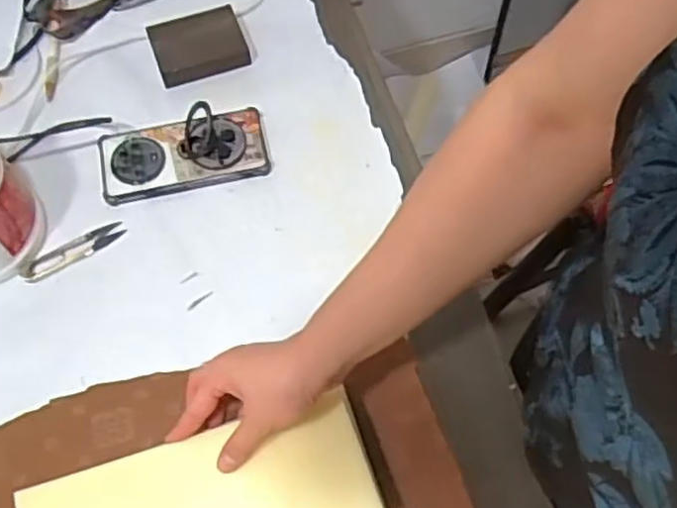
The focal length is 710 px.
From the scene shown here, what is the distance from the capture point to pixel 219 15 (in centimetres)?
85.1

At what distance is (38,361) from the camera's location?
2.155 feet

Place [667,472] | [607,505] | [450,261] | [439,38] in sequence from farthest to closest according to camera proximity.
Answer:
[439,38] → [450,261] → [607,505] → [667,472]

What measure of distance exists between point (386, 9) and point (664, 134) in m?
1.51

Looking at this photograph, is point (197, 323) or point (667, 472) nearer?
point (667, 472)

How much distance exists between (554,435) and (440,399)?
174 millimetres

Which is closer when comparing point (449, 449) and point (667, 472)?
point (667, 472)

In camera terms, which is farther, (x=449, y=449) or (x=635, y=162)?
(x=449, y=449)

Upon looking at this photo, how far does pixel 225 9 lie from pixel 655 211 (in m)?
0.72

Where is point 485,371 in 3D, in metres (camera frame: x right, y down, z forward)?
(0.134, 0.107, 0.657)

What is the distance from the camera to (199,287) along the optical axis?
689 millimetres

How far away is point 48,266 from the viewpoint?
70.3cm

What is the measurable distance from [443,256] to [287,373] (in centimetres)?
14.7

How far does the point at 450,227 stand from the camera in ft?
1.47

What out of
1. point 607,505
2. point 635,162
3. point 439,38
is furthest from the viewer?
point 439,38

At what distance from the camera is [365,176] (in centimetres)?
74.5

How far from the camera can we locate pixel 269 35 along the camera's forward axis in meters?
0.85

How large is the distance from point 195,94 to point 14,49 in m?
0.23

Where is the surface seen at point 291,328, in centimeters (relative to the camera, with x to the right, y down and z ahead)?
(-4.6, 7.1, 68.7)

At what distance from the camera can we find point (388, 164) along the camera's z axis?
2.461ft

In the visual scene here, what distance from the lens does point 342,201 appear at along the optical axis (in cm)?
73.4

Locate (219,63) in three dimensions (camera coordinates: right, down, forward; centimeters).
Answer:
(-13.6, -21.6, 80.4)

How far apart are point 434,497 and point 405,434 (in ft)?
0.19
